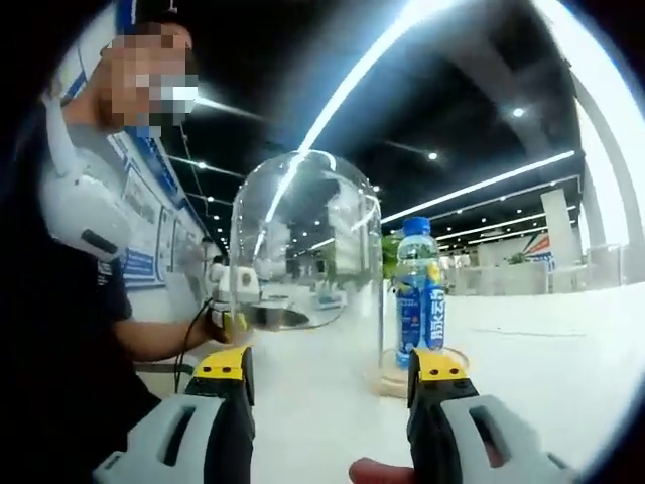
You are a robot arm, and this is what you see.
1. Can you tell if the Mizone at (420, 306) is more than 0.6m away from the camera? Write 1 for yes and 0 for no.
0
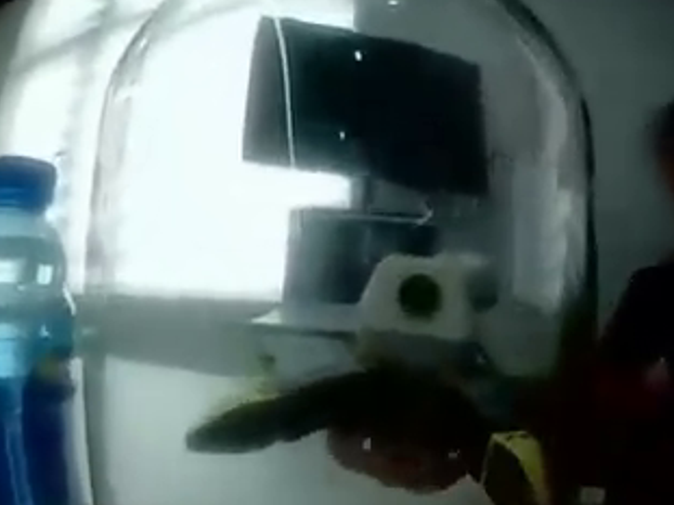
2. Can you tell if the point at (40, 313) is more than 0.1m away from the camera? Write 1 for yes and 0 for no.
1
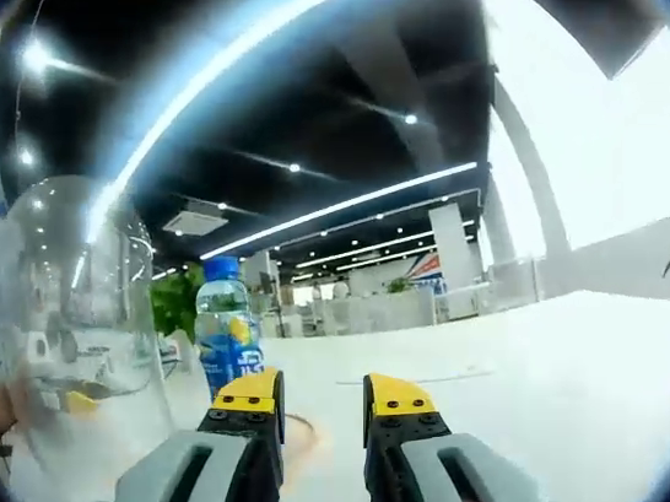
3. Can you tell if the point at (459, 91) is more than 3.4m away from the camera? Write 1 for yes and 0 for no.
0
